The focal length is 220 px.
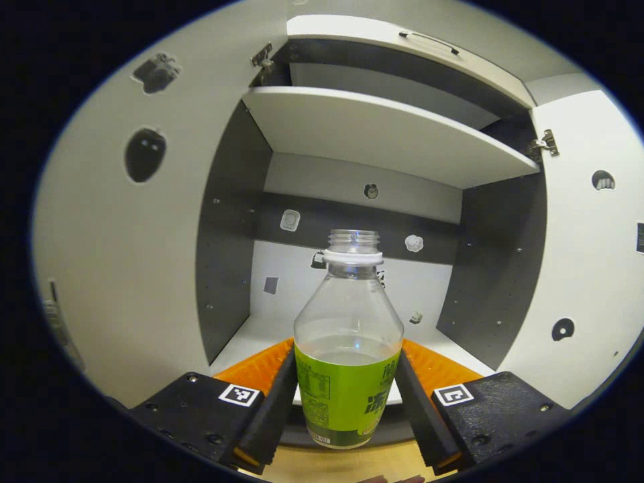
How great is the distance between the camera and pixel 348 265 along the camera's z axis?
0.10m

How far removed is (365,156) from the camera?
396 mm

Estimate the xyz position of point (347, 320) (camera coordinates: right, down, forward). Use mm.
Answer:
(12, 43, 96)

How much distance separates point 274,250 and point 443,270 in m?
0.39

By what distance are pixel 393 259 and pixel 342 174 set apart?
23.8 centimetres

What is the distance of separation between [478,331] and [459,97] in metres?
0.54

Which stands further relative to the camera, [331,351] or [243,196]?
[243,196]

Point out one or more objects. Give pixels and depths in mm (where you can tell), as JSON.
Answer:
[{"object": "dark handle", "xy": [455, 51]}, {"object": "bottle", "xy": [348, 335], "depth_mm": 92}, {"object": "open cabinet", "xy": [388, 134], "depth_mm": 285}, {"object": "green label", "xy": [341, 396], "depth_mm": 84}]

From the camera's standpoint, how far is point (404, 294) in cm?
44.5

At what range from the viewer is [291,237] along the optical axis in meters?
0.44

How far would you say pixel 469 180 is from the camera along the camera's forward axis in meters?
0.38

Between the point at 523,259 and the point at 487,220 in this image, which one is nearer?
the point at 523,259

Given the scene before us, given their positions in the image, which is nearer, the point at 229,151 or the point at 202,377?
the point at 202,377

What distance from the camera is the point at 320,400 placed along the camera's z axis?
8.8 centimetres

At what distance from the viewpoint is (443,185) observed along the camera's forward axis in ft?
1.45

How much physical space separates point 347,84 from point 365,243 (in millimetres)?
441

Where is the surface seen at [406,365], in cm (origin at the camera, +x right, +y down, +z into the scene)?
(4.5, 7.9, 9.4)

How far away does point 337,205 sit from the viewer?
0.44m
